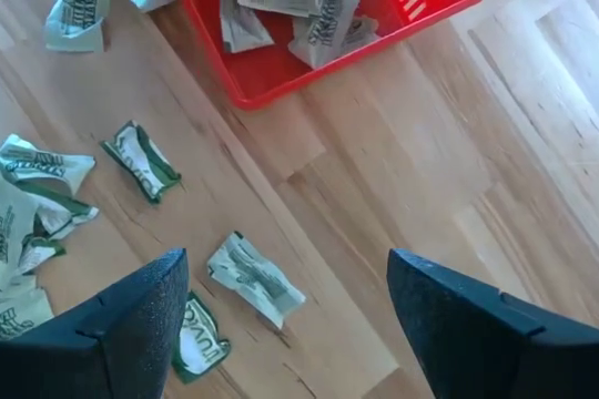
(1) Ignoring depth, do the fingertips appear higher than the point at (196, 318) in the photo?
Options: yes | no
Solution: yes
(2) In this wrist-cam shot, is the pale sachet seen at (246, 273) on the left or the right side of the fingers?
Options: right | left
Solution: left
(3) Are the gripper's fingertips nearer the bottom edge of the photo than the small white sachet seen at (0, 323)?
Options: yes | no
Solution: no
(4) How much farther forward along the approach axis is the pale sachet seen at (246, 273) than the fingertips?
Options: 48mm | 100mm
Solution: 100mm
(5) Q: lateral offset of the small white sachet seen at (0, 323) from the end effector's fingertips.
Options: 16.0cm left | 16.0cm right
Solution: 16.0cm left
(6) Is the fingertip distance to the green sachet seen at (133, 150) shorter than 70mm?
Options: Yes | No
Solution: No
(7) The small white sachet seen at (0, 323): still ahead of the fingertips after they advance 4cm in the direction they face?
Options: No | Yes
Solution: Yes
